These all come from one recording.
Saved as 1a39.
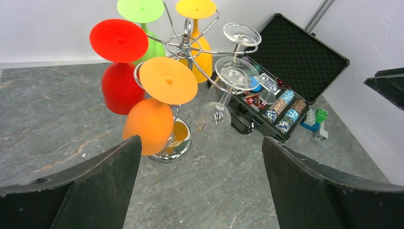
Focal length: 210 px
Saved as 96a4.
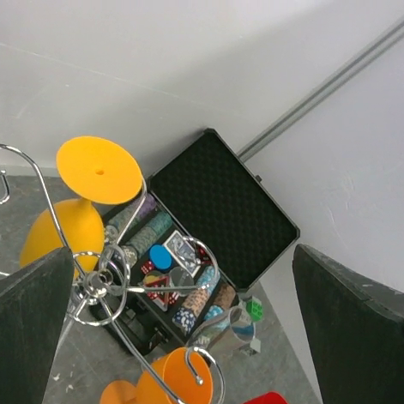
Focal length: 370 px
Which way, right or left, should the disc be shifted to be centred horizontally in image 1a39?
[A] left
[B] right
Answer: B
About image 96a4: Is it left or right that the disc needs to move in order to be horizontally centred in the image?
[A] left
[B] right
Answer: B
